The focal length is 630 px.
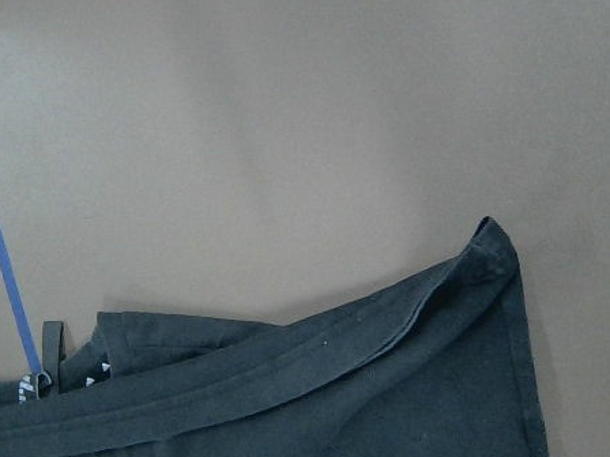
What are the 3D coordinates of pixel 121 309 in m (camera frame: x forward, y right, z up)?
(0.361, -0.105, -0.047)

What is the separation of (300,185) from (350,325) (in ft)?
0.234

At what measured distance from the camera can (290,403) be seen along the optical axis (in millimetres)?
312

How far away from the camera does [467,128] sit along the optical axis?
10.64 inches

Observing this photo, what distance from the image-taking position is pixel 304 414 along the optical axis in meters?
0.310

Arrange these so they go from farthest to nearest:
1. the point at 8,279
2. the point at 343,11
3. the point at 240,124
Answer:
the point at 8,279, the point at 240,124, the point at 343,11

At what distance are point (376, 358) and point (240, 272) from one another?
0.084 m

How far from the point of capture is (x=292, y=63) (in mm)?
302

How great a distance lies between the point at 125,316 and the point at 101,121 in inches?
4.30

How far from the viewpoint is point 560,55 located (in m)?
0.252

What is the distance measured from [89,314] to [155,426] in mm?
77

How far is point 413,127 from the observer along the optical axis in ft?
0.919

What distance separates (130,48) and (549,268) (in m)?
0.240

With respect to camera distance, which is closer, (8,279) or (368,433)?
(368,433)

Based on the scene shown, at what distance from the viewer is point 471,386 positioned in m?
0.276

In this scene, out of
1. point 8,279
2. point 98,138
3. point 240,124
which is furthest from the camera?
point 8,279

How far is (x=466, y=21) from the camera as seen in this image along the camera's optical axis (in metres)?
0.266

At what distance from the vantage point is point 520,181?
0.263 meters

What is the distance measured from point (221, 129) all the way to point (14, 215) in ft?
0.520

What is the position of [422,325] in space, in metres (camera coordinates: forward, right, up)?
(0.280, 0.053, -0.044)

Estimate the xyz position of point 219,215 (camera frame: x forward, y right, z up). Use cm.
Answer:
(32.6, -4.4, 0.7)

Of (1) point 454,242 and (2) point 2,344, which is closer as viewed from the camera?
(1) point 454,242

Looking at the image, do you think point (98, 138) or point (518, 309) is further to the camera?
point (98, 138)
